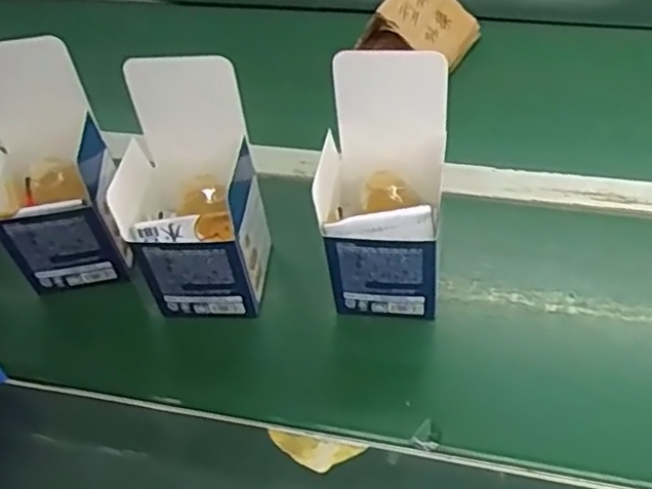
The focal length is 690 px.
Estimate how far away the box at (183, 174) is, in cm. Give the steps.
Endpoints: (153, 57), (210, 317)
Real size ≈ 20.2 cm
Size in the image = √((210 − 153)² + (317 − 57)²) = 266 px
Distance from the camera = focal length × real size / size in the image = 690 × 20.2 / 266 = 52.4 cm
